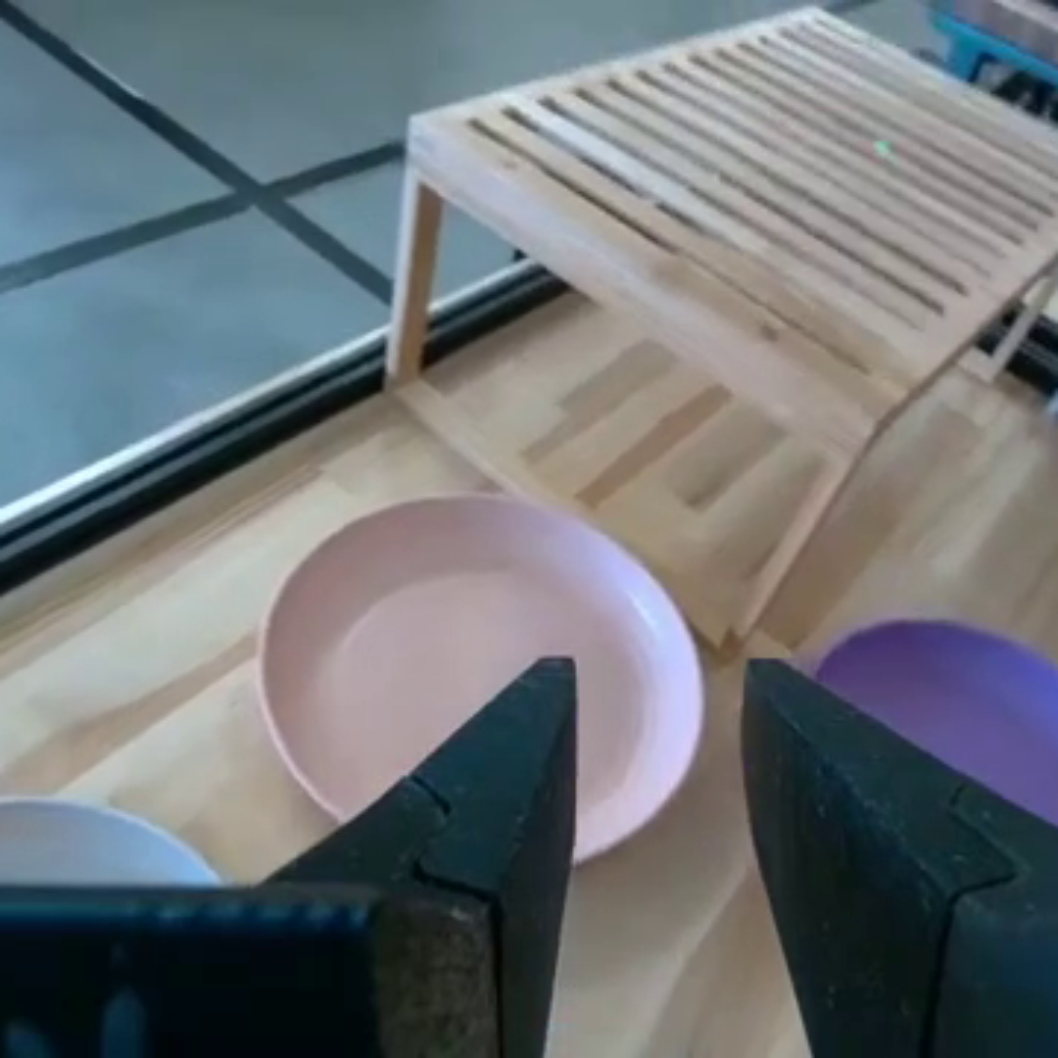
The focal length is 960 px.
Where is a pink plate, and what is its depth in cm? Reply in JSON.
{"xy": [465, 586], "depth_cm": 48.0}
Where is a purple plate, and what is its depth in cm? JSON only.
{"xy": [953, 686], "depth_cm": 49.9}
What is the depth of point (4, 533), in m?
0.418
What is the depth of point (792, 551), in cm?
42.0
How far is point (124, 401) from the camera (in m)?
1.650
